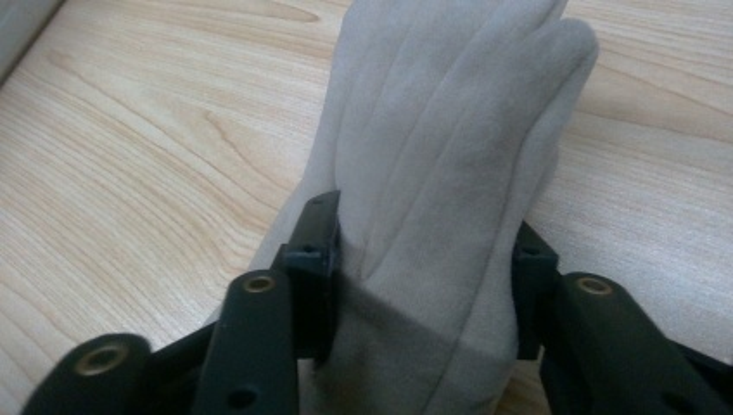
(1) Compare the depth of point (713,185) and point (294,263); which is closer to the camera?
Solution: point (294,263)
(2) Camera-to-point (341,165) range in cm?
Solution: 10.1
(3) Let me know whether the glove at (450,111) is farther from the camera than 15 centimetres. Reply YES or NO.
Solution: NO.
(4) does point (434,52) sit closer to the lens than point (254,225) does
Reply YES or NO.
Solution: YES.
(5) Could you estimate how far point (265,227) is from the camera in cm?
Solution: 13.3
(6) If you measured straight from the glove at (450,111) to point (294,263) with a ruler, what would you get in cm?
Solution: 5.0
(7) does point (111,156) sit further than 40 centimetres away from the lens
Reply YES or NO.
Solution: NO.
(8) Estimate the distance that separates point (265,227) and point (713,185). Report lengths in cm.
Solution: 13.6
